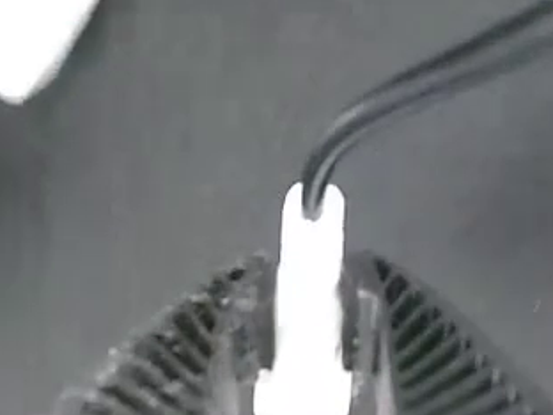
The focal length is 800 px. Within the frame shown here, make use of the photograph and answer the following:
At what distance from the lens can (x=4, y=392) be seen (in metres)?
0.229

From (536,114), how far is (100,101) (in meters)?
0.101

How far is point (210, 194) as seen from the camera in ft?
0.651

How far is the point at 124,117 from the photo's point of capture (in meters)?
0.192

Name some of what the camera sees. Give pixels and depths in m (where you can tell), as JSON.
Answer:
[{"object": "small white plug", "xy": [303, 371], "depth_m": 0.122}, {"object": "black cord", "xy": [506, 54]}]

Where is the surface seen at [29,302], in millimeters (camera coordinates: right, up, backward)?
(-63, -24, -217)

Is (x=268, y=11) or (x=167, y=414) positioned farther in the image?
(x=268, y=11)

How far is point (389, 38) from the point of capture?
0.177 metres

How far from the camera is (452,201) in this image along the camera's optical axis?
0.630 ft

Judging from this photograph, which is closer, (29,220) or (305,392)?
(305,392)

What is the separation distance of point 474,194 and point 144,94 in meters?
0.081

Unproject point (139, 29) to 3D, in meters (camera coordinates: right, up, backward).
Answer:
(-0.030, 0.040, -0.182)

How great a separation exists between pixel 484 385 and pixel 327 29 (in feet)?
0.335

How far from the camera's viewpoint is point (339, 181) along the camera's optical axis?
0.193m

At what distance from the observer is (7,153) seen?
199 millimetres

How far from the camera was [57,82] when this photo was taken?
0.624ft

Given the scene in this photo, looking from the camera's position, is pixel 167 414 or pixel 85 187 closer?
pixel 167 414
